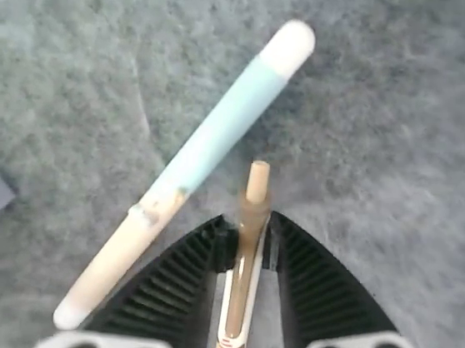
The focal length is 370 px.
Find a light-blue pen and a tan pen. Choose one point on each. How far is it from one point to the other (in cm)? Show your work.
Light-blue pen: at (265, 76), depth: about 11.2 cm
Tan pen: at (243, 277), depth: about 12.5 cm
Gap across the image: about 6.5 cm
Depth gap = 12.5 - 11.2 = 1.3 cm
Straight-line distance = sqrt(gap across the image^2 + depth gap^2) = sqrt(6.5^2 + 1.3^2) = 6.6 cm
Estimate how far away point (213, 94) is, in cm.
12.3
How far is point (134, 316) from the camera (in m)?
0.084
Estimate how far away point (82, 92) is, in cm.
12.6
